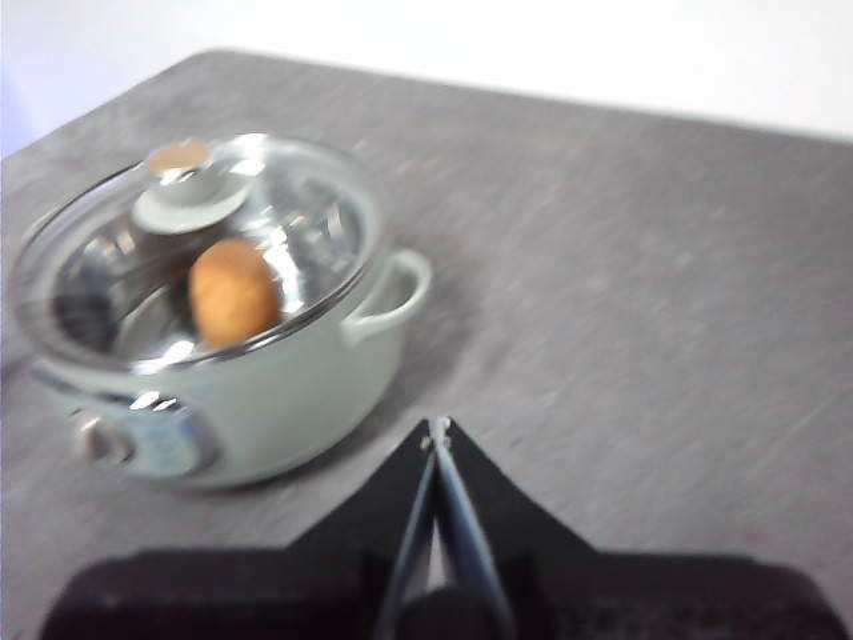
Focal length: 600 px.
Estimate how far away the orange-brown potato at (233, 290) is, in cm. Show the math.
Real span ≈ 5.9 cm
Edges: (191, 305), (273, 277)
Span in the image = √((273 − 191)² + (305 − 277)²) = 87 px
Depth = focal length × real span ÷ span in the image = 600 × 5.9 ÷ 87 = 40.7 cm
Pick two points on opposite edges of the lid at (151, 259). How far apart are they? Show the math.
Real span ≈ 23.4 cm
Edges: (13, 287), (379, 215)
Span in the image = √((379 − 13)² + (287 − 215)²) = 373 px
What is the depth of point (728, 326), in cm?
49.8
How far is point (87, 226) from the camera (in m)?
0.426
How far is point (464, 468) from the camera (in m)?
0.104
